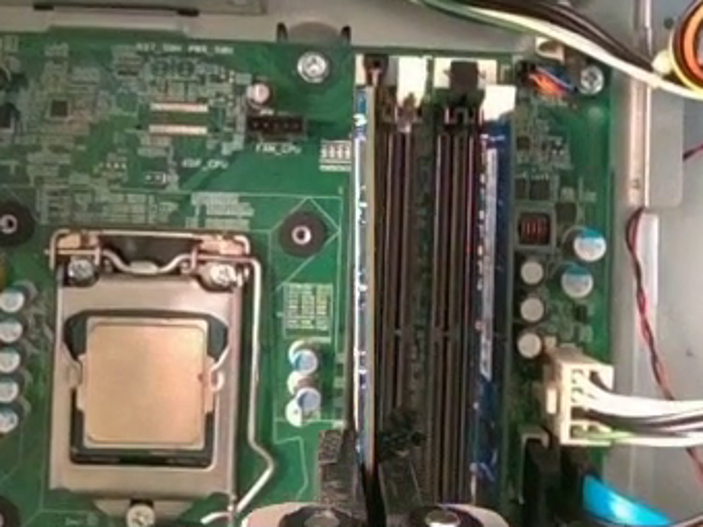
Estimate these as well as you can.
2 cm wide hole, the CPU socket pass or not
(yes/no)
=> no
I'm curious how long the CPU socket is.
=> 6.6 cm
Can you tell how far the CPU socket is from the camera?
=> 20.4 cm
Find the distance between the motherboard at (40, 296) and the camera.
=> 20.7 cm
